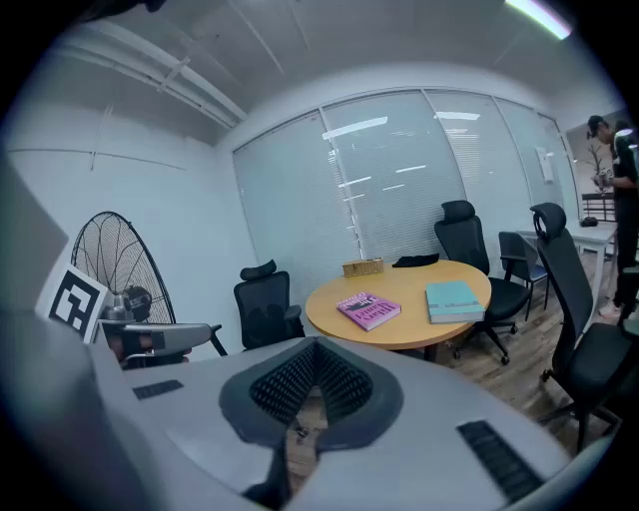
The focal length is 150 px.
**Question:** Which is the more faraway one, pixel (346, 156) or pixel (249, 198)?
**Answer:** Pixel (249, 198)

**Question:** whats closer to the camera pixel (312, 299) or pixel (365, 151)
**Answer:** Pixel (312, 299)

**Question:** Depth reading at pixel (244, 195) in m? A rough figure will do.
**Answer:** 1.42 meters

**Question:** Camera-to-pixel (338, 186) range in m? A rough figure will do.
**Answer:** 1.22 meters

